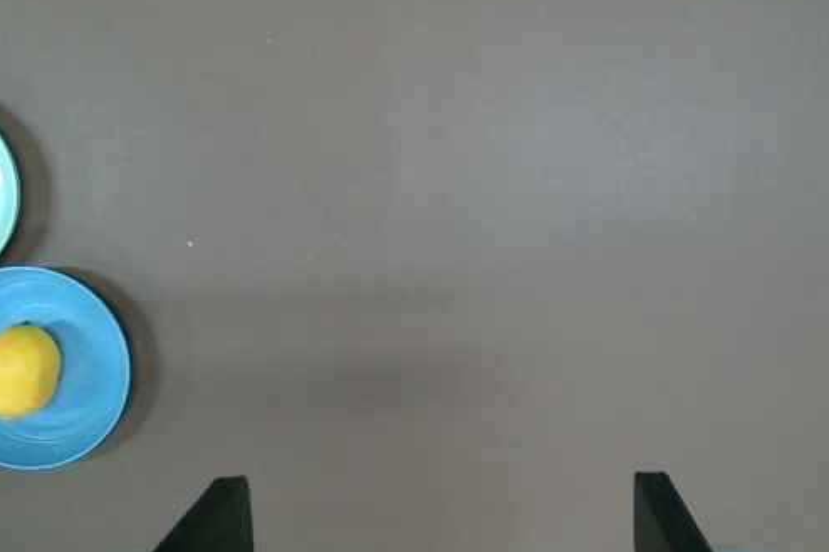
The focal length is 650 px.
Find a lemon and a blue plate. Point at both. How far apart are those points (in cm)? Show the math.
Lemon: pixel (17, 373), depth ≈ 58.3 cm
Blue plate: pixel (14, 296), depth ≈ 62.9 cm
Gap in the image plane ≈ 7.6 cm
Depth gap = 62.9 - 58.3 = 4.6 cm
Distance = sqrt(gap in the image plane^2 + depth gap^2) = sqrt(7.6^2 + 4.6^2) = 8.9 cm
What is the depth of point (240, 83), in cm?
62.6
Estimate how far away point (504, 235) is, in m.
0.64
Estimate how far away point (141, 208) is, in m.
0.64
